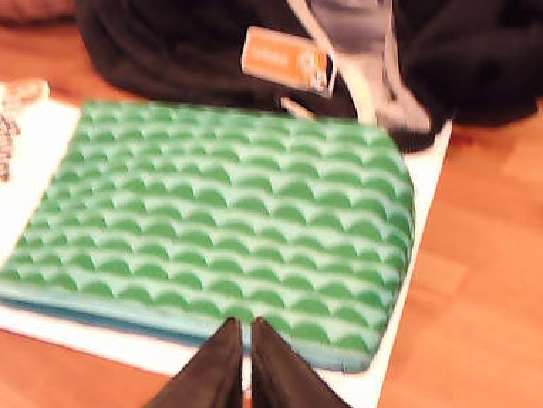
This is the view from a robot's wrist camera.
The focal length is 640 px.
Query: If I'm looking through this camera, how far away is the orange tag at (289, 56)?
Result: 53.9 cm
Query: Roughly how much farther back than the spot at pixel (289, 364) is the spot at pixel (441, 330)?
Result: 21.1 cm
Query: Say which is nearer to the lens: the spot at pixel (381, 280) or the spot at pixel (138, 73).
Result: the spot at pixel (381, 280)
Query: What depth does the camera see the spot at pixel (462, 235) at?
Result: 37.4 cm
Query: At what distance from the camera does the spot at pixel (294, 400) appear?
Result: 9.5 cm
